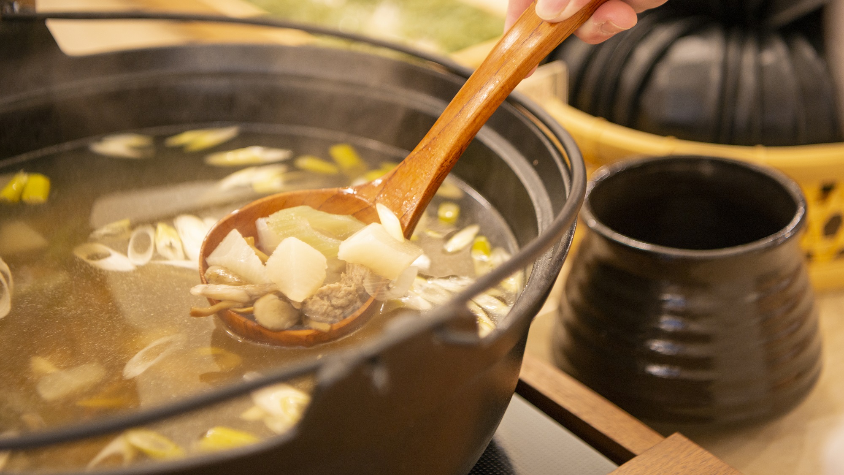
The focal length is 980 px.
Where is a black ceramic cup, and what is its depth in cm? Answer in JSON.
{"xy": [690, 293], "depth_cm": 38.9}
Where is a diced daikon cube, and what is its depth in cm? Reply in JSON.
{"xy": [379, 251], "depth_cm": 33.6}
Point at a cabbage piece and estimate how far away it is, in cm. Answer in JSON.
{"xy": [320, 221], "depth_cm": 36.3}
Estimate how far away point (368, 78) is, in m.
0.455
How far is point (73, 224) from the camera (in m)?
0.402
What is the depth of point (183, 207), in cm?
41.6
